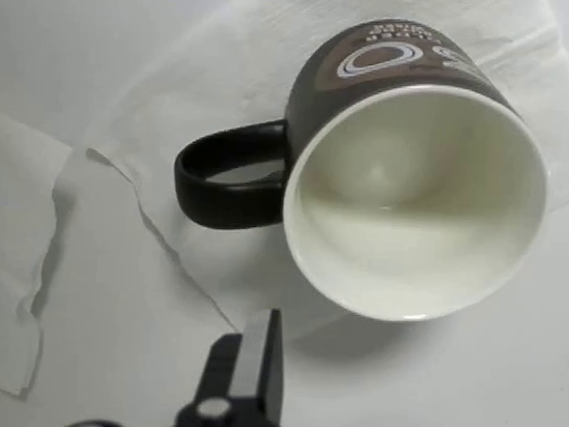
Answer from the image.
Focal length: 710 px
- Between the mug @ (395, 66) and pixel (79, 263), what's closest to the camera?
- The mug @ (395, 66)
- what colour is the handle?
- the handle is black.
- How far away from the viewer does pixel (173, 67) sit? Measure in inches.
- Approximately 11.8 inches
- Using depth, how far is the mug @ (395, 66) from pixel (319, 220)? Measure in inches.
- Approximately 3.1 inches
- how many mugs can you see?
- there is one mug.
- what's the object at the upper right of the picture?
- it's a mug lying on its side.
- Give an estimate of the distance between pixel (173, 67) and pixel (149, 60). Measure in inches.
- Approximately 0.4 inches
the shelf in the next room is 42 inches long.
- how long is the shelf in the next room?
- 42 inches
